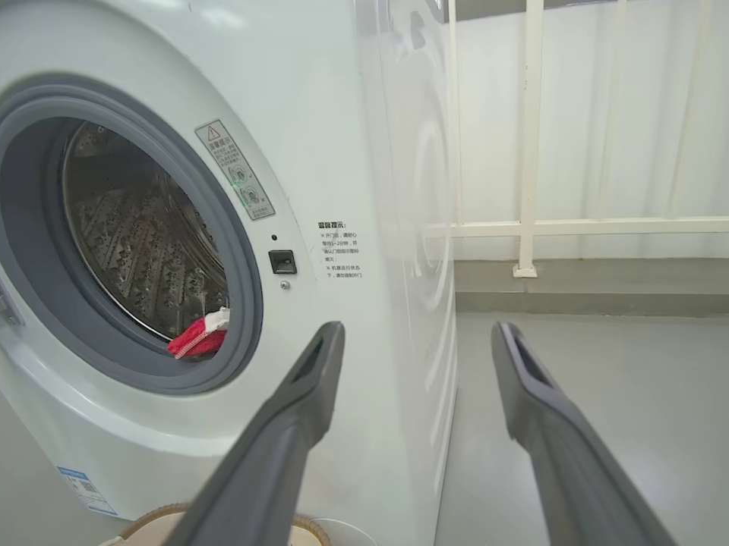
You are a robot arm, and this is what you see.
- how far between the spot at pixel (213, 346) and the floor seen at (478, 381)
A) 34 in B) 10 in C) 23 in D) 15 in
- C
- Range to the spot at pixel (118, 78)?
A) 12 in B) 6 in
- A
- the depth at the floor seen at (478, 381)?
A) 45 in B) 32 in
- B
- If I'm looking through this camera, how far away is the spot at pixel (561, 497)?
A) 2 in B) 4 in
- A
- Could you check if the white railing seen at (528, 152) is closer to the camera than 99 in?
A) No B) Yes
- B
